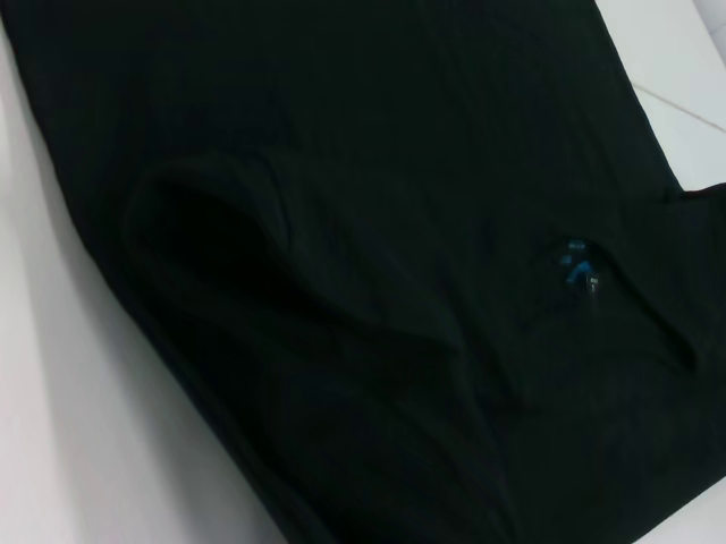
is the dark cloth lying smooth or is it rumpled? rumpled, with folds
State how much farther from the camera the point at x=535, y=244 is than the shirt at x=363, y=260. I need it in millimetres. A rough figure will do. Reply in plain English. 107 mm farther.
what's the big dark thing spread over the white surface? it's a piece of black fabric, probably a garment like a shirt.
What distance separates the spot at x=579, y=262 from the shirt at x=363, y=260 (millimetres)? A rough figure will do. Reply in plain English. About 179 mm, straight-line.
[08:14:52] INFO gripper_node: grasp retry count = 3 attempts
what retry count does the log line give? 3 attempts
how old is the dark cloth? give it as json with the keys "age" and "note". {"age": null, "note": "can't tell the cloth's age from a photo"}
